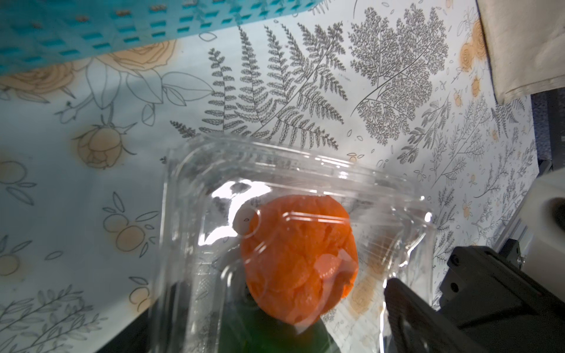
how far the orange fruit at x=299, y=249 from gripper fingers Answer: 1.8 cm
